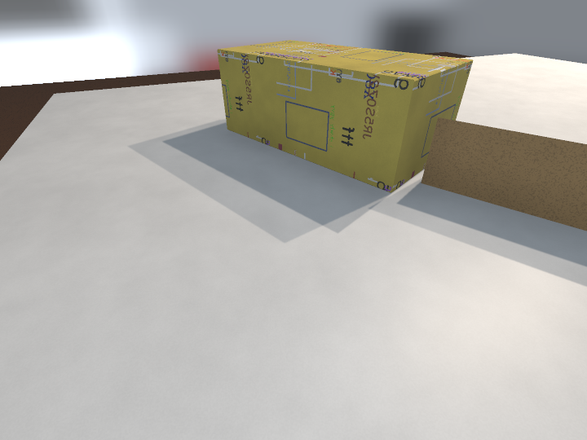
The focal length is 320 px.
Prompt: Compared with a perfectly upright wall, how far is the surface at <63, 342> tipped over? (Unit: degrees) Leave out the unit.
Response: 90

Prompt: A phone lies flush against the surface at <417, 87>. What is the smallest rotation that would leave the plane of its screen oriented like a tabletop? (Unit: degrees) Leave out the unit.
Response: 90

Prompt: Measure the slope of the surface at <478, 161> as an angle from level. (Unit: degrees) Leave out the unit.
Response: 90

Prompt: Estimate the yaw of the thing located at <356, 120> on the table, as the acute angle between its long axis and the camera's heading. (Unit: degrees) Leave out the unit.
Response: 46

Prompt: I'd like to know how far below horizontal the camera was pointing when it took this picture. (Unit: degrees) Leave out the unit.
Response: 35

